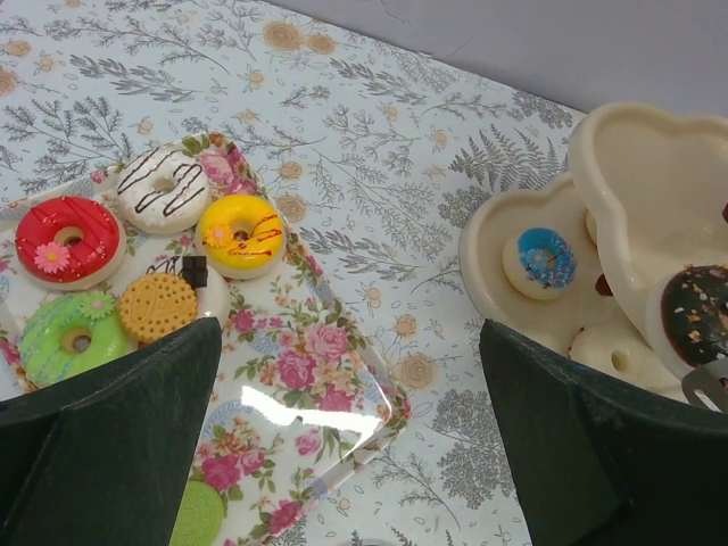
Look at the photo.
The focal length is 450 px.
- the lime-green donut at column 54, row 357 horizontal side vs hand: left
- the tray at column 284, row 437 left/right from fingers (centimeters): left: 5.0
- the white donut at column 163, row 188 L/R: left
